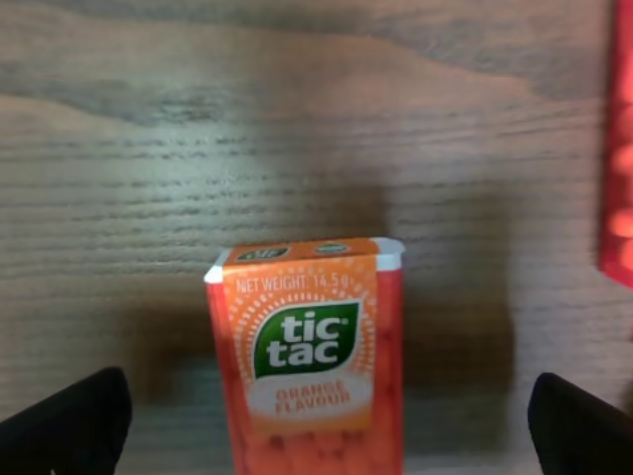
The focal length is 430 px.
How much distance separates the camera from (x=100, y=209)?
0.091 metres

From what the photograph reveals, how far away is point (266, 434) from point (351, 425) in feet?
0.056

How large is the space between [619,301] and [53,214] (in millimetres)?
127

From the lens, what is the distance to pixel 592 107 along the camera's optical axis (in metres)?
0.089

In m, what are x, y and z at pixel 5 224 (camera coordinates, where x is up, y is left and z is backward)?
(0.003, 0.066, -0.092)

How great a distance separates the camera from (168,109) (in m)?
0.088

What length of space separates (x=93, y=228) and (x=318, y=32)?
62 millimetres

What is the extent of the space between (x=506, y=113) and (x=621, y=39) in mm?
26

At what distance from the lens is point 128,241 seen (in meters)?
0.093

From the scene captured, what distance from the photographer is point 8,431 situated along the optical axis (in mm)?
70

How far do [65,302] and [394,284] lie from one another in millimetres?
72

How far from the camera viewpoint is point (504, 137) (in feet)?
0.296

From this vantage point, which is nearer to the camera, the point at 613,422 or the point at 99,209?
the point at 613,422

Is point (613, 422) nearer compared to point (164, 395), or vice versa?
point (613, 422)

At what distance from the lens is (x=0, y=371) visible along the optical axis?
99mm

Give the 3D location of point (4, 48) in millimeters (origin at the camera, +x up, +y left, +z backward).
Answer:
(37, 61, -85)

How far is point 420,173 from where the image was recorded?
3.60 inches

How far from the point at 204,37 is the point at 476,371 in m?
0.095

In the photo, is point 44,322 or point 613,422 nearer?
point 613,422

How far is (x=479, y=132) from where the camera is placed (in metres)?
0.090

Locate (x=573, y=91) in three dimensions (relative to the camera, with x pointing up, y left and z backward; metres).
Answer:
(0.030, -0.053, -0.088)
